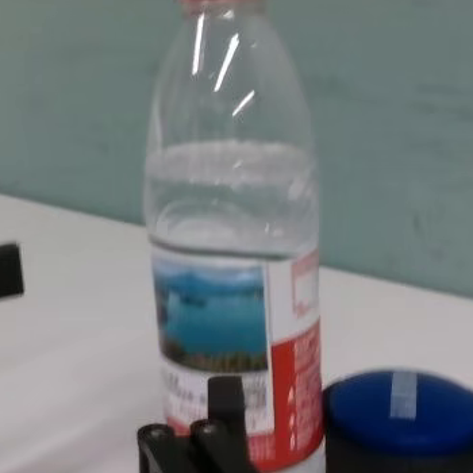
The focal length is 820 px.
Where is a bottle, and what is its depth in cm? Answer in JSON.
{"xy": [230, 239], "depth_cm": 27.0}
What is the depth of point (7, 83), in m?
0.83
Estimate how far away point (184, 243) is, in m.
0.28
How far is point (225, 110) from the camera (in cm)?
26.9
